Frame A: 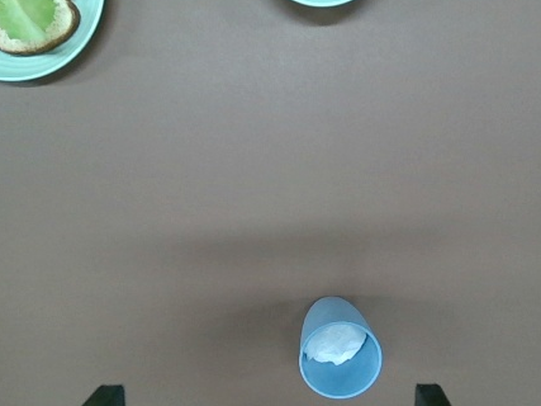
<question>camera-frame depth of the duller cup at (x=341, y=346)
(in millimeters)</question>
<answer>522 mm</answer>
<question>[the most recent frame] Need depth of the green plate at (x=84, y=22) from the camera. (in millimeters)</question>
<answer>514 mm</answer>
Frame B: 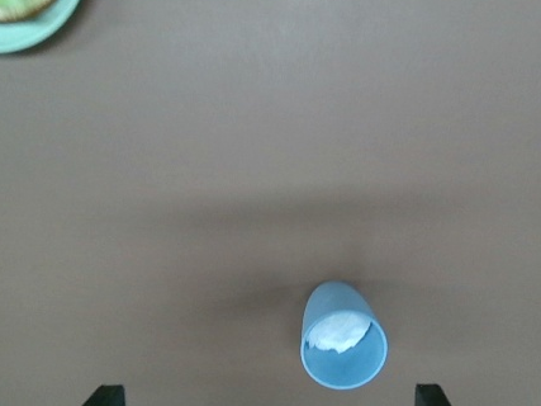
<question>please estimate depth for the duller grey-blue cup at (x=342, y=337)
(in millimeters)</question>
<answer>503 mm</answer>
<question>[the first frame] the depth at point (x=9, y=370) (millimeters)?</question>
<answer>594 mm</answer>
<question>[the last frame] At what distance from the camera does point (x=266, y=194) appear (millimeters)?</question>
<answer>520 mm</answer>
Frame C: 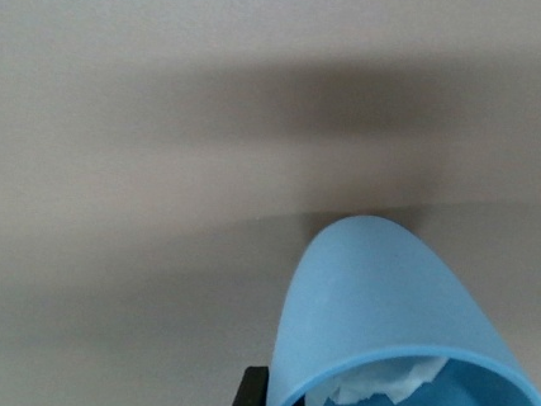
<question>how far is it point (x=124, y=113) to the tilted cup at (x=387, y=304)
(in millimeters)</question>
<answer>137 mm</answer>
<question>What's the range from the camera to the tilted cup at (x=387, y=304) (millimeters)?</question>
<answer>136 mm</answer>
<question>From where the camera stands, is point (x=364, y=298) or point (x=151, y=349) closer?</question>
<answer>point (x=364, y=298)</answer>
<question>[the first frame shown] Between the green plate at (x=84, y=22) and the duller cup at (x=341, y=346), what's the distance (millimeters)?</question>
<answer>430 mm</answer>
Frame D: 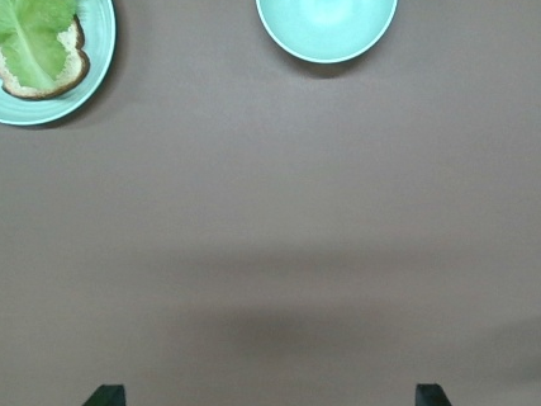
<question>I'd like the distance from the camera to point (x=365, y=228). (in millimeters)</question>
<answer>542 mm</answer>
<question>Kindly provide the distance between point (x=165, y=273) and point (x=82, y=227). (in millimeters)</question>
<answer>104 mm</answer>
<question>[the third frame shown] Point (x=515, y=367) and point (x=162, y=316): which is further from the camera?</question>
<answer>point (x=162, y=316)</answer>
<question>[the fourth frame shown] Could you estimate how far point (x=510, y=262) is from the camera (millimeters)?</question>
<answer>536 mm</answer>
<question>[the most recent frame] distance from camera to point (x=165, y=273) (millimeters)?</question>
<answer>561 mm</answer>
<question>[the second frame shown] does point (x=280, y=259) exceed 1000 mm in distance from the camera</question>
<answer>no</answer>
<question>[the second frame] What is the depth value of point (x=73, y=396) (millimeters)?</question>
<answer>584 mm</answer>
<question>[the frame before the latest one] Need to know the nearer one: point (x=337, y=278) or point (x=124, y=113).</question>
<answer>point (x=337, y=278)</answer>
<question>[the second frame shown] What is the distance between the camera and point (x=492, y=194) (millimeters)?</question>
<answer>508 mm</answer>
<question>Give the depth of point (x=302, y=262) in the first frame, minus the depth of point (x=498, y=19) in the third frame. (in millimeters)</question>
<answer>364 mm</answer>
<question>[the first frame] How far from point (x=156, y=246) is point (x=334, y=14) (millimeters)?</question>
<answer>317 mm</answer>
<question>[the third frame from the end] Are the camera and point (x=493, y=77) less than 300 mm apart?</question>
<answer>no</answer>
